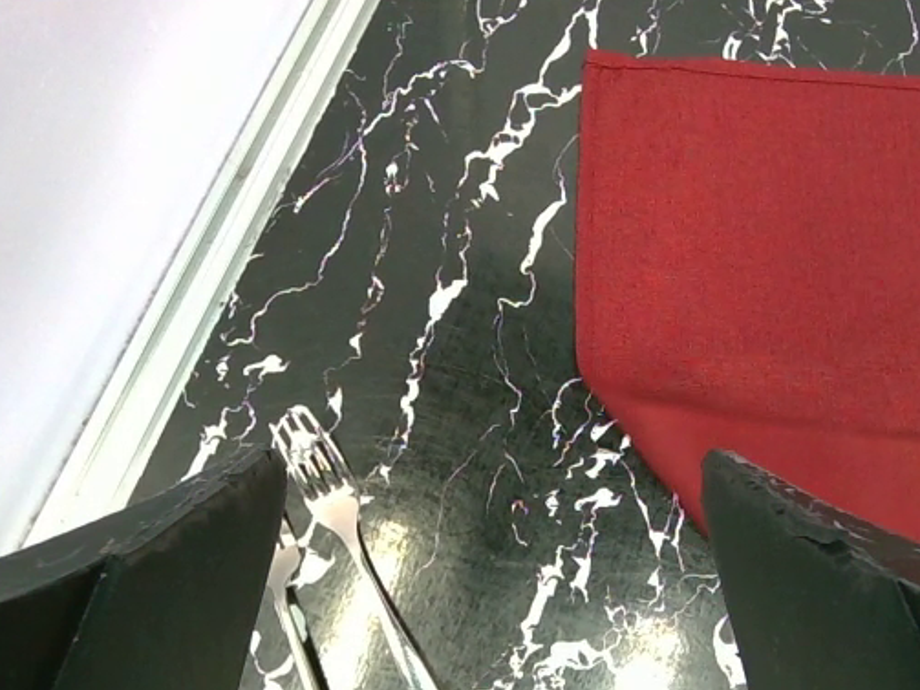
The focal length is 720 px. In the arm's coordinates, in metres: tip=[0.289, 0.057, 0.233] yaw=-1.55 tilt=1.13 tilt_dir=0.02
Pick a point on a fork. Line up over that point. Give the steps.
Fork: pixel (317, 467)
Spot straight below the gripper: (495, 525)
Gap right in the image: about -0.092 m
Gap up in the image: about 0.029 m
Image right, in the arm's axes = (cos(yaw), sin(yaw)) = (cos(-1.55), sin(-1.55)) = (0.021, -1.000)
Image up, in the arm's axes = (-sin(yaw), cos(yaw)) = (1.000, 0.021)
Move = gap right * image right + gap up * image up = -0.092 * (0.021, -1.000) + 0.029 * (1.000, 0.021) = (0.027, 0.093) m
Goal = tip + move = (0.289, 0.057) + (0.027, 0.093) = (0.316, 0.150) m
Length of the move = sqrt(0.027^2 + 0.093^2) = 0.097 m
Lined up already (within 0.02 m)? 0.097 >= 0.02, so no
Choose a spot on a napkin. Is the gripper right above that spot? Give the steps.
Napkin: pixel (834, 262)
Spot straight below the gripper: (495, 525)
Gap right in the image: about 0.188 m
Gap up in the image: about 0.146 m
Image right, in the arm's axes = (cos(yaw), sin(yaw)) = (cos(-1.55), sin(-1.55)) = (0.021, -1.000)
Image up, in the arm's axes = (-sin(yaw), cos(yaw)) = (1.000, 0.021)
Move = gap right * image right + gap up * image up = 0.188 * (0.021, -1.000) + 0.146 * (1.000, 0.021) = (0.150, -0.185) m
Goal = tip + move = (0.289, 0.057) + (0.150, -0.185) = (0.439, -0.128) m
Length of the move = sqrt(0.150^2 + (-0.185)^2) = 0.238 m
Lined up (within 0.02 m)? 0.238 >= 0.02, so no
